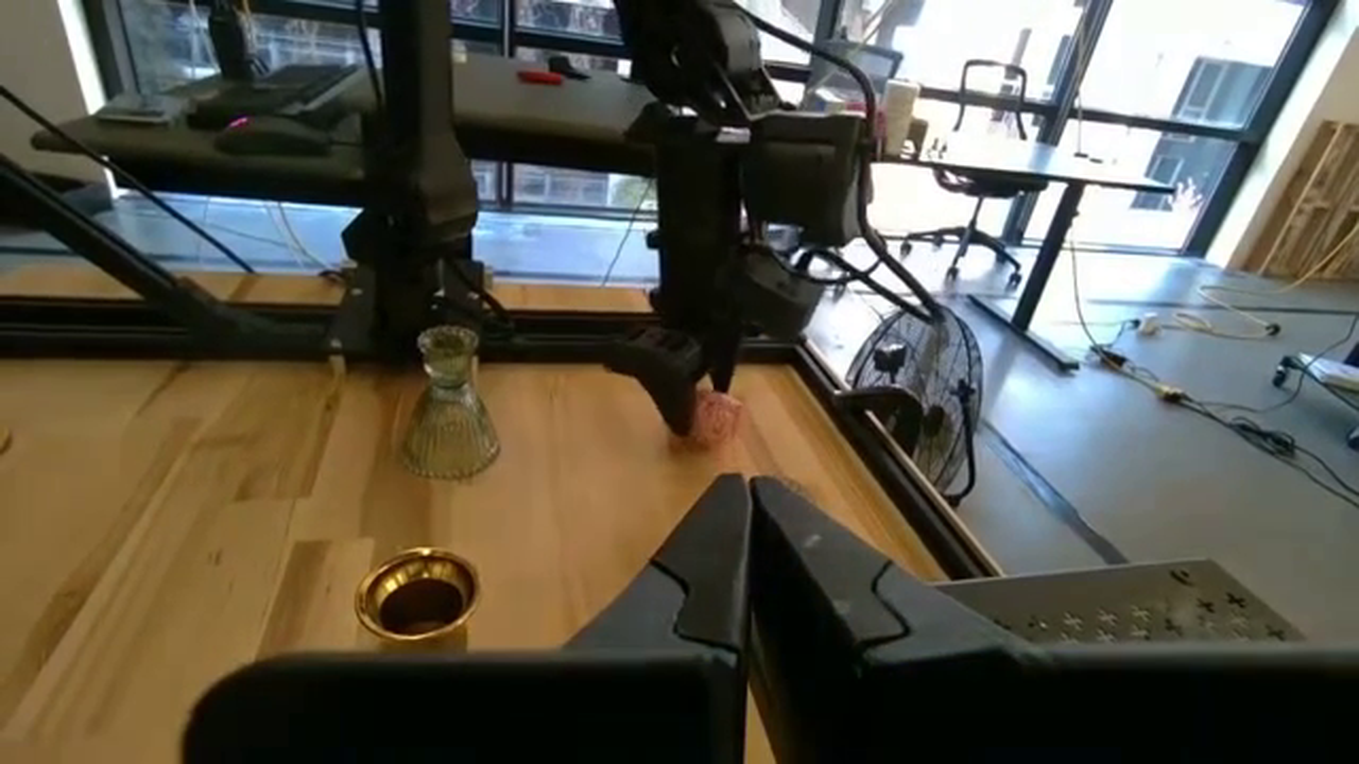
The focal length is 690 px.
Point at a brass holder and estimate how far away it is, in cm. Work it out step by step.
Position in the image: (417, 593)
Endpoints: (355, 599), (476, 599)
Size in the image = 476 - 355 = 121 px
Actual size: about 3.2 cm
Depth = focal length * actual size / size in the image = 690 * 3.2 / 121 = 18.2 cm
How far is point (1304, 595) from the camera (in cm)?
189.0
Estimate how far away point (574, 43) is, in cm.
303.0
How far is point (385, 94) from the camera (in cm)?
49.5
